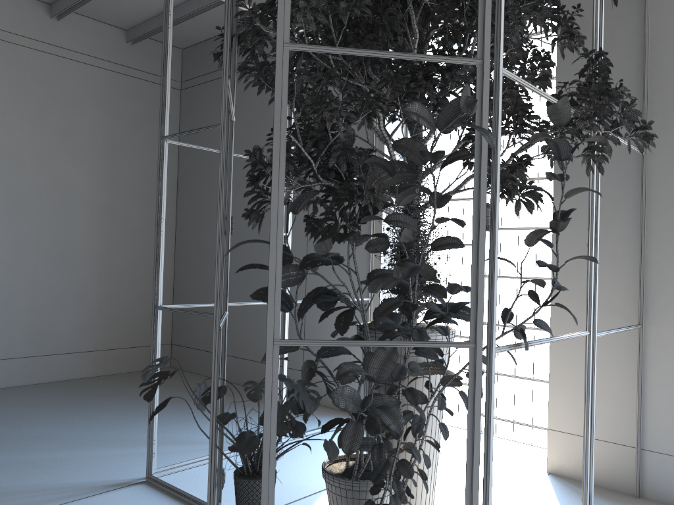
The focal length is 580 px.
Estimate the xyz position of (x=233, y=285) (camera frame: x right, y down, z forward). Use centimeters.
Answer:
(-124, 40, 703)

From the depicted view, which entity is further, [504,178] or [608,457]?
[608,457]

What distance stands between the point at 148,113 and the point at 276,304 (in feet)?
20.4

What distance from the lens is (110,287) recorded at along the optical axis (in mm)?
7231

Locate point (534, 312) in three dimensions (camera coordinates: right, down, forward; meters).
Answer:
(0.85, 0.26, 2.51)

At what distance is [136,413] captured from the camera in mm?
5477

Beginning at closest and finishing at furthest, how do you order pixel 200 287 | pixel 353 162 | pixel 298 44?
pixel 298 44, pixel 353 162, pixel 200 287

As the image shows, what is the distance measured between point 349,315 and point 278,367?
0.90 meters

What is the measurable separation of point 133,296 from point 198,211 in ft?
4.48

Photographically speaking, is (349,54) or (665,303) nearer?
(349,54)

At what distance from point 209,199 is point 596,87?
541 centimetres

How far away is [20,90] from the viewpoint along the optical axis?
6442 millimetres

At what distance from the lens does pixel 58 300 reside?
22.2 feet

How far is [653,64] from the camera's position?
3841mm

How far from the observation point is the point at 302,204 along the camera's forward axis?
10.3 ft

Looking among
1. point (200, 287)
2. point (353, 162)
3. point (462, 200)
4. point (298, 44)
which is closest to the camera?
point (298, 44)

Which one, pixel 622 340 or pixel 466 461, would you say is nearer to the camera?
pixel 466 461

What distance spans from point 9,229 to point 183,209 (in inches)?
83.3

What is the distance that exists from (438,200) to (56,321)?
5.85 metres

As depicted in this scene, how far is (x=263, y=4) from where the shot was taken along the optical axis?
3.10 metres

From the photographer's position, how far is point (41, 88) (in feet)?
21.7

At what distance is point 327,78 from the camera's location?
2.76 metres

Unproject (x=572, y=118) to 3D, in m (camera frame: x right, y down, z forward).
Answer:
(1.18, -0.67, 2.93)
